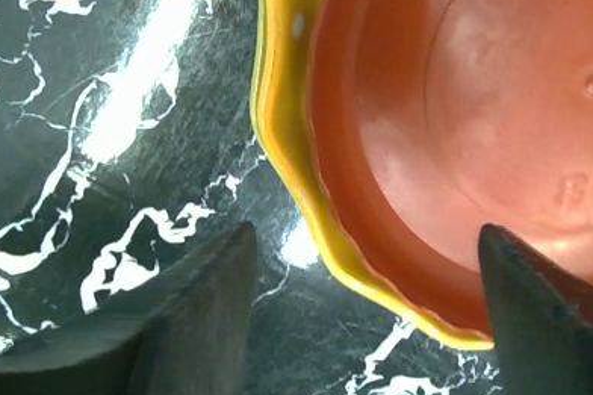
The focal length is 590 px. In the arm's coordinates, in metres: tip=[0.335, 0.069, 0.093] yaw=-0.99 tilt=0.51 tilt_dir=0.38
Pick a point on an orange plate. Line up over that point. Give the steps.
Orange plate: pixel (587, 44)
Spot straight below the gripper: (363, 194)
Error right in the image: about 0.066 m
Error up in the image: about 0.044 m
Image right, in the arm's axes = (cos(yaw), sin(yaw)) = (cos(-0.99), sin(-0.99)) = (0.549, -0.836)
Image up, in the arm's axes = (-sin(yaw), cos(yaw)) = (0.836, 0.549)
Move = error right * image right + error up * image up = 0.066 * (0.549, -0.836) + 0.044 * (0.836, 0.549) = (0.073, -0.031) m
New position = tip + move = (0.335, 0.069) + (0.073, -0.031) = (0.408, 0.038) m
Length of the move = sqrt(0.073^2 + (-0.031)^2) = 0.079 m
Lined up already (within 0.02 m)? 0.079 >= 0.02, so no
